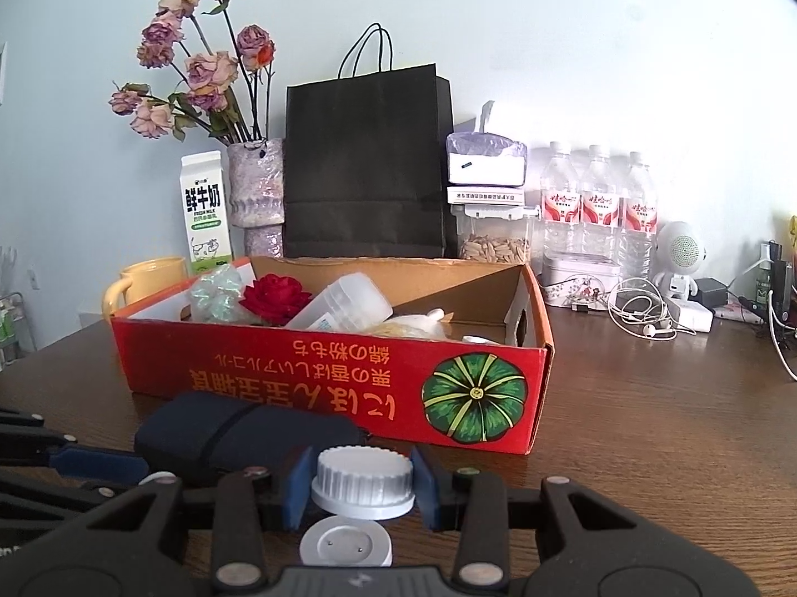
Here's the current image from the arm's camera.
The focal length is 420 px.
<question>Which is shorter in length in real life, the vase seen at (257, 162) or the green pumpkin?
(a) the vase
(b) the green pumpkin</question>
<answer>b</answer>
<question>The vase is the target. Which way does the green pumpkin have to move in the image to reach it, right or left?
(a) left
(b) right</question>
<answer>a</answer>
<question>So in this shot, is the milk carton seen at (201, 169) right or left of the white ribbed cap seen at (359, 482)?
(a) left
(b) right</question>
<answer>a</answer>
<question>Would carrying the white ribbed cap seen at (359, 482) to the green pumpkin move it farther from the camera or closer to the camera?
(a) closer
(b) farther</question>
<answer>b</answer>
